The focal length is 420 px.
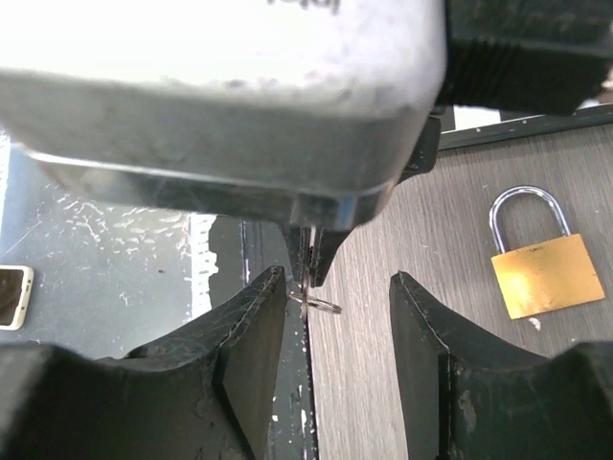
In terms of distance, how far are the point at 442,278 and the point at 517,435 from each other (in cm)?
30.7

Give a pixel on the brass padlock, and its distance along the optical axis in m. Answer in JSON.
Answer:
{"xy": [545, 264], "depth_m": 0.290}

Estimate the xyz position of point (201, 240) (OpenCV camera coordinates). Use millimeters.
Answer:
(-111, 11, 457)

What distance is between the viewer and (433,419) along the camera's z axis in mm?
72

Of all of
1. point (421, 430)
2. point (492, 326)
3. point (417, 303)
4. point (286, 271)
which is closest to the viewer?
point (421, 430)

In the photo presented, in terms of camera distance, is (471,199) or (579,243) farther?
(471,199)

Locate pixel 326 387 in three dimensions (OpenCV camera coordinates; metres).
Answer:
(0.018, 0.139, 0.364)

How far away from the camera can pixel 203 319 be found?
10.0cm

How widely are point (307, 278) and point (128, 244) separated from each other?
0.373 meters

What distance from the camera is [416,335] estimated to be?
88 mm

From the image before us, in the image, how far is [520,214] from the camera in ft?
1.050

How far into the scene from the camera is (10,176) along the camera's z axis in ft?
2.093

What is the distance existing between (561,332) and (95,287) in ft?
1.611

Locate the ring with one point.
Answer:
[317,305]

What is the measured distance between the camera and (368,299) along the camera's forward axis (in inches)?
14.29

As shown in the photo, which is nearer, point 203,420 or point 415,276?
point 203,420

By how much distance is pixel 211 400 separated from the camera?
0.067m

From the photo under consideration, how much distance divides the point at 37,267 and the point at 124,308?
6.59 inches

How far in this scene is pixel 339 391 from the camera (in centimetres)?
35.7
